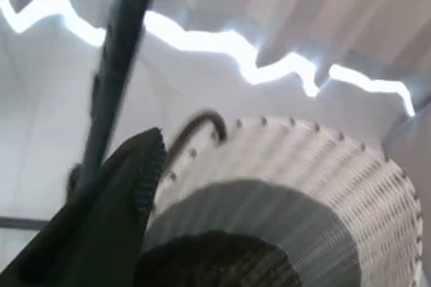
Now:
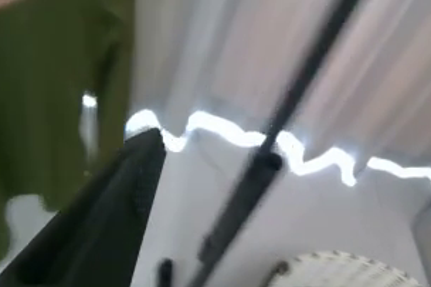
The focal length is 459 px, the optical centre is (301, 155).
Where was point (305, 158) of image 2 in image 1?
[259, 63]
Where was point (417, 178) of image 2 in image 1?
[387, 93]
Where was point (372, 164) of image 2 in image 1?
[335, 73]
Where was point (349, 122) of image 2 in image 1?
[309, 21]
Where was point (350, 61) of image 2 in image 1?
out of view
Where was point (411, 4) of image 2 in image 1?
out of view
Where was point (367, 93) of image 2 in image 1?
out of view
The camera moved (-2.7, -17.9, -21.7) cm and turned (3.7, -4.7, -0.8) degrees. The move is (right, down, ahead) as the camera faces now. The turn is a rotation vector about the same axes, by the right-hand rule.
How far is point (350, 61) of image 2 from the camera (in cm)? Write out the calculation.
Match in image 1: out of view, so can't triangulate
Depth by eye ≈ 124.9 cm
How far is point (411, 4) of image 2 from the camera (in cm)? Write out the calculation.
Match in image 1: out of view, so can't triangulate
Depth by eye ≈ 109.7 cm
